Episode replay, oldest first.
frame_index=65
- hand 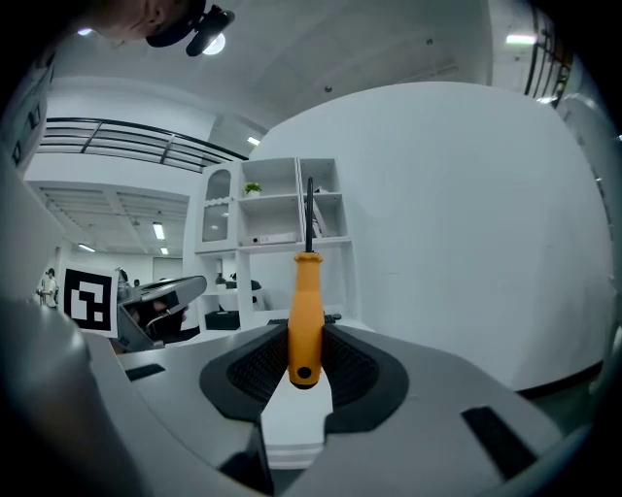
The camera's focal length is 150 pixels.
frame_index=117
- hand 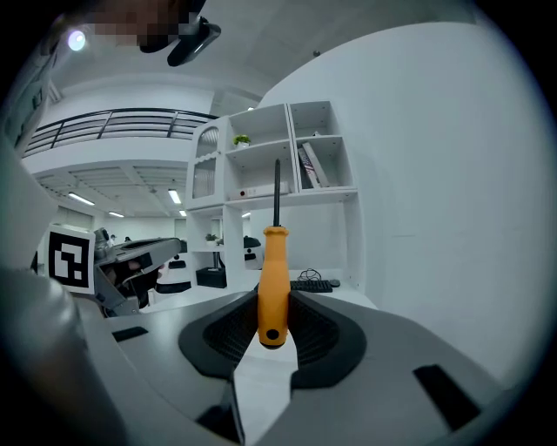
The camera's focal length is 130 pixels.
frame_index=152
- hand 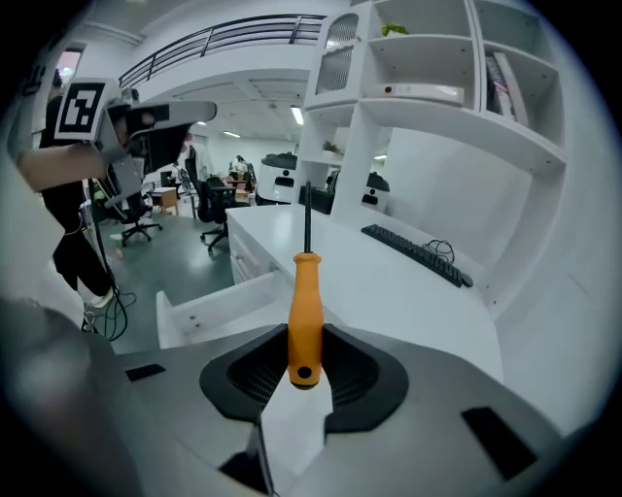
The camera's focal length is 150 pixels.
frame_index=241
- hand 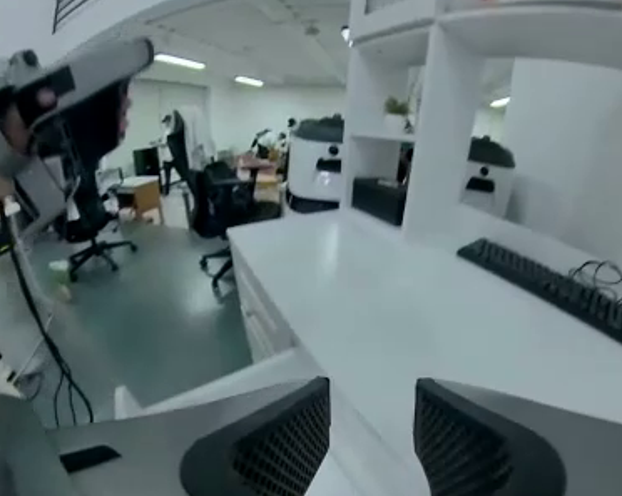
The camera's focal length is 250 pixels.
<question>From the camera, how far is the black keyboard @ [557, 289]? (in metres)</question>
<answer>Close to 0.35 meters.</answer>
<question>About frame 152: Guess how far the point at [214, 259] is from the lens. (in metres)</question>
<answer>The depth is 1.41 meters.</answer>
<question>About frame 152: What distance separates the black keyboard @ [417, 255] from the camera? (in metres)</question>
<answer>Depth: 0.47 meters.</answer>
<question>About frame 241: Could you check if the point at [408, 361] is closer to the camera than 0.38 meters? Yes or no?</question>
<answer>yes</answer>
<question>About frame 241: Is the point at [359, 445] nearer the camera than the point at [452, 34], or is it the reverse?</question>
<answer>It's the point at [359, 445].</answer>
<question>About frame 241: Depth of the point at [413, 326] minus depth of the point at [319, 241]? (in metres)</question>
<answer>About -0.28 meters.</answer>
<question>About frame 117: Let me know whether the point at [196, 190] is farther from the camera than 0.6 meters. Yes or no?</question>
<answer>yes</answer>
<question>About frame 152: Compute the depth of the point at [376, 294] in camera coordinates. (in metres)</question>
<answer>Close to 0.28 meters.</answer>
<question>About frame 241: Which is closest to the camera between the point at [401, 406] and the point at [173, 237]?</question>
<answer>The point at [401, 406] is nearer the lens.</answer>
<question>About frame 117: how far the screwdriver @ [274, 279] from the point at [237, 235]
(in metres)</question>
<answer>approx 0.77 meters</answer>
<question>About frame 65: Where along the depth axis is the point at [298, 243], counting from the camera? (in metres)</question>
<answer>The point at [298, 243] sits about 0.87 meters away.</answer>
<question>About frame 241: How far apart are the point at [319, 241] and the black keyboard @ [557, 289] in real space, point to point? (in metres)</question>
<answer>That's roughly 0.54 meters.</answer>
